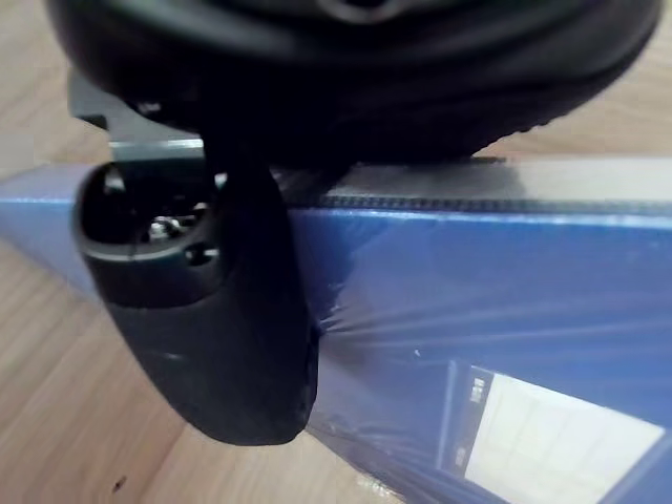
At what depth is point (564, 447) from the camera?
0.088 m

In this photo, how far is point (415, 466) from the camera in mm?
139

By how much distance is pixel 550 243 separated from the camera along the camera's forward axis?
0.048m

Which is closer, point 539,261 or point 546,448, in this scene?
point 539,261

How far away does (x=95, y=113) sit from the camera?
0.048 meters

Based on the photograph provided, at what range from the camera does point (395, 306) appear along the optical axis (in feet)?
0.232

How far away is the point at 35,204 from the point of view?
0.128 meters

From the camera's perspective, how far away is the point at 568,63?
46mm

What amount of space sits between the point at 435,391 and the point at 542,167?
0.065m

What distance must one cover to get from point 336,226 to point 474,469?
0.113 m

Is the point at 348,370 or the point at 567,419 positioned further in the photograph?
the point at 348,370

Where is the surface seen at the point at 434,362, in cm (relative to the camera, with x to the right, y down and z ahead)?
(2.3, 2.7, 8.0)

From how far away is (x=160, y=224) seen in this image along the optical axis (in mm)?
50

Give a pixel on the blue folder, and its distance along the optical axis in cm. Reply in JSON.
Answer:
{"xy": [473, 305], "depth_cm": 6.2}

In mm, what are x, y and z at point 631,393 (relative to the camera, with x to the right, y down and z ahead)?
(60, 28, 64)

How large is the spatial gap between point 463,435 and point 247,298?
0.088 metres

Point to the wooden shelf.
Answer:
(53,411)

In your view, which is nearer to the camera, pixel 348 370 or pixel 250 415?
pixel 250 415
